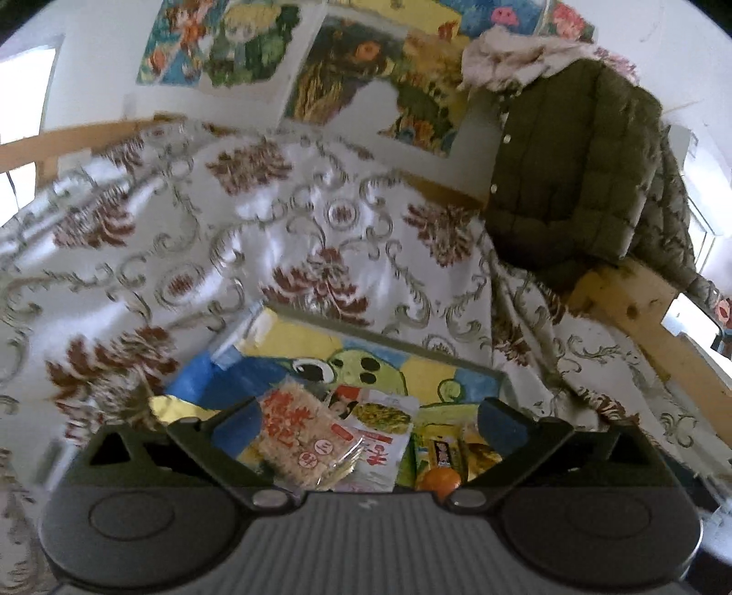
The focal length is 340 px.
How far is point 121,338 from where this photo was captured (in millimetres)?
294

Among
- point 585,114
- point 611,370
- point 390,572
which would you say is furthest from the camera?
point 585,114

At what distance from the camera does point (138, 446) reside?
2.67 inches

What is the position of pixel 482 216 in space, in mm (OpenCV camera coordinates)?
(300, -272, 851)

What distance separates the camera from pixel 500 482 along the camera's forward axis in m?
0.06

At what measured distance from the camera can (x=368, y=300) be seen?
524 millimetres

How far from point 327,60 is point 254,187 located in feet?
1.99

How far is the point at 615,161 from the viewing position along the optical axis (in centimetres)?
51.2

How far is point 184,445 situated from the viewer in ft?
0.24

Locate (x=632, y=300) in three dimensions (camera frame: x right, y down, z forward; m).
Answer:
(0.494, -0.033, 0.502)

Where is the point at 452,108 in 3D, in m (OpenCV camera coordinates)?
(0.257, -0.654, 0.898)

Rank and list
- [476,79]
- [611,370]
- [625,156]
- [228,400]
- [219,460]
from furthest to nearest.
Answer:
[476,79] > [625,156] > [611,370] > [228,400] > [219,460]

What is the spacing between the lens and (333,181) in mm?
600

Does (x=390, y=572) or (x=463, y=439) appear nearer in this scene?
(x=390, y=572)

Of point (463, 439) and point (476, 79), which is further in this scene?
point (476, 79)

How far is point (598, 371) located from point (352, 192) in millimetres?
533

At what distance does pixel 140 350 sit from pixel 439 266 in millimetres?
493

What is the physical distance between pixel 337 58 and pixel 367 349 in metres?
0.88

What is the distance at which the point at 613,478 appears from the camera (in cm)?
5.4

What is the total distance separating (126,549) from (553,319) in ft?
2.04

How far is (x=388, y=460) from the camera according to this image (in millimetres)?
278

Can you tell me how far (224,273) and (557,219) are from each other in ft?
2.25

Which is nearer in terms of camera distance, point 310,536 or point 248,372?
point 310,536
